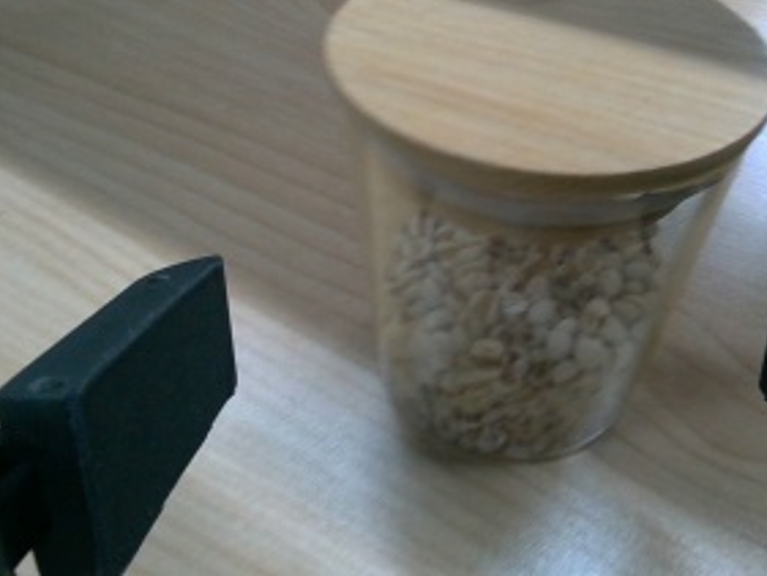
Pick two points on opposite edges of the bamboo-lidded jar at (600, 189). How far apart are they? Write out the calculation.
Real span: about 6.0 cm
Edge pixels: (371, 231), (736, 165)
Span in the image = sqrt((736 - 371)^2 + (231 - 165)^2) = 371 px
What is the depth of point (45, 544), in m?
0.060
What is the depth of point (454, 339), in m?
0.108
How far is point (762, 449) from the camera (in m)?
0.132
